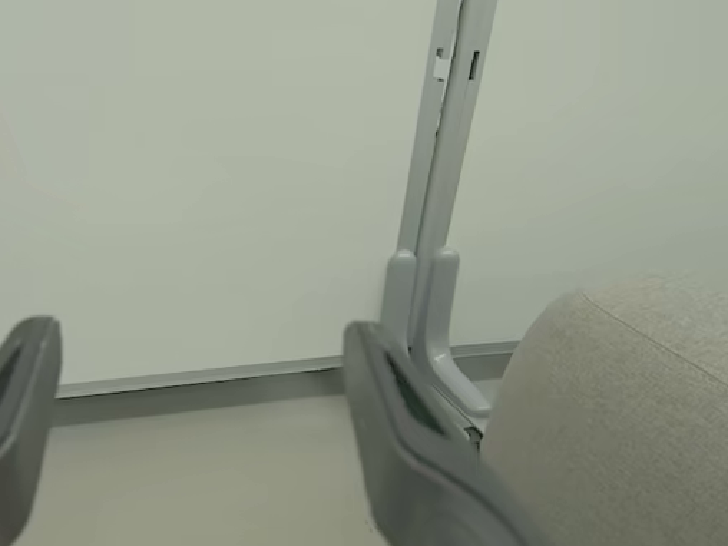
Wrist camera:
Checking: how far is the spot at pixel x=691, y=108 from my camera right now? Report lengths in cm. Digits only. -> 111.8
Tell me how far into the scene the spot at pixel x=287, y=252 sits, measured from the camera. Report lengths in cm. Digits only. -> 92.4
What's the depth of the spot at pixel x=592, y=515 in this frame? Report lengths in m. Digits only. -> 0.635
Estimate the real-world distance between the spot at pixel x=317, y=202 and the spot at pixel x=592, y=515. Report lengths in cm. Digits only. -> 47.1
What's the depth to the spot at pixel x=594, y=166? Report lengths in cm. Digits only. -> 108.6
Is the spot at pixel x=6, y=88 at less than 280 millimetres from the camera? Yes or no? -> no
